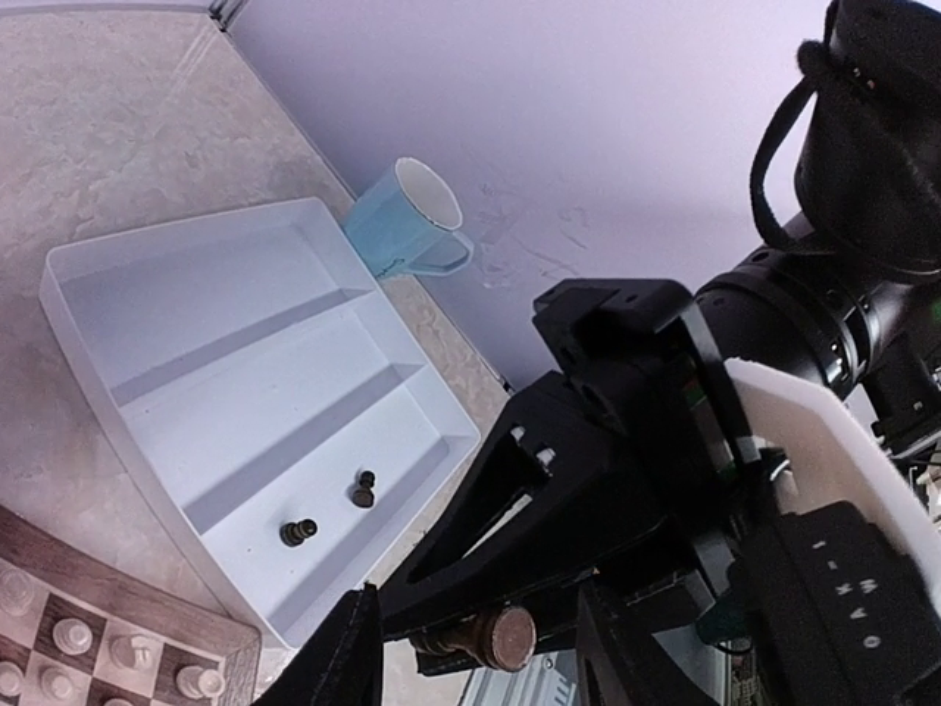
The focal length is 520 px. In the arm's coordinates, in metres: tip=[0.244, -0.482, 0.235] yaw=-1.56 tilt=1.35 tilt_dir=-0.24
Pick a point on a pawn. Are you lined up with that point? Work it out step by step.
Pawn: at (197, 683)
Spot straight below the gripper: (176, 663)
Offset right in the picture: about 0.011 m
Offset up in the picture: about -0.007 m
Picture right, in the arm's axes = (cos(yaw), sin(yaw)) = (cos(-1.56), sin(-1.56)) = (0.011, -1.000)
Picture up, in the arm's axes = (-sin(yaw), cos(yaw)) = (1.000, 0.011)
Move = offset right * picture right + offset up * picture up = 0.011 * (0.011, -1.000) + (-0.007) * (1.000, 0.011) = (-0.007, -0.011) m
New position = tip + move = (0.244, -0.482) + (-0.007, -0.011) = (0.237, -0.493) m
Distance to move = sqrt((-0.007)^2 + (-0.011)^2) = 0.013 m
Lined up (within 0.02 m)? 0.013 < 0.02, so yes
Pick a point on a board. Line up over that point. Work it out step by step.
Board: at (74, 587)
Spot straight below the gripper: (176, 663)
Offset right in the picture: about -0.059 m
Offset up in the picture: about 0.018 m
Picture right, in the arm's axes = (cos(yaw), sin(yaw)) = (cos(-1.56), sin(-1.56)) = (0.011, -1.000)
Picture up, in the arm's axes = (-sin(yaw), cos(yaw)) = (1.000, 0.011)
Move = offset right * picture right + offset up * picture up = -0.059 * (0.011, -1.000) + 0.018 * (1.000, 0.011) = (0.017, 0.059) m
New position = tip + move = (0.244, -0.482) + (0.017, 0.059) = (0.261, -0.423) m
Distance to move = sqrt(0.017^2 + 0.059^2) = 0.061 m
Lined up already (within 0.02 m)? 0.061 >= 0.02, so no
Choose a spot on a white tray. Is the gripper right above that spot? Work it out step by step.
White tray: at (250, 371)
Spot straight below the gripper: (176, 663)
Offset right in the picture: about 0.001 m
Offset up in the picture: about 0.206 m
Picture right, in the arm's axes = (cos(yaw), sin(yaw)) = (cos(-1.56), sin(-1.56)) = (0.011, -1.000)
Picture up, in the arm's axes = (-sin(yaw), cos(yaw)) = (1.000, 0.011)
Move = offset right * picture right + offset up * picture up = 0.001 * (0.011, -1.000) + 0.206 * (1.000, 0.011) = (0.206, 0.001) m
New position = tip + move = (0.244, -0.482) + (0.206, 0.001) = (0.450, -0.481) m
Distance to move = sqrt(0.206^2 + 0.001^2) = 0.206 m
Lined up (within 0.02 m)? 0.206 >= 0.02, so no
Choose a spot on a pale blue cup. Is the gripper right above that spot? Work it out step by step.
Pale blue cup: at (403, 224)
Spot straight below the gripper: (176, 663)
Offset right in the picture: about 0.050 m
Offset up in the picture: about 0.343 m
Picture right, in the arm's axes = (cos(yaw), sin(yaw)) = (cos(-1.56), sin(-1.56)) = (0.011, -1.000)
Picture up, in the arm's axes = (-sin(yaw), cos(yaw)) = (1.000, 0.011)
Move = offset right * picture right + offset up * picture up = 0.050 * (0.011, -1.000) + 0.343 * (1.000, 0.011) = (0.344, -0.046) m
New position = tip + move = (0.244, -0.482) + (0.344, -0.046) = (0.588, -0.528) m
Distance to move = sqrt(0.344^2 + (-0.046)^2) = 0.347 m
Lined up (within 0.02 m)? 0.347 >= 0.02, so no
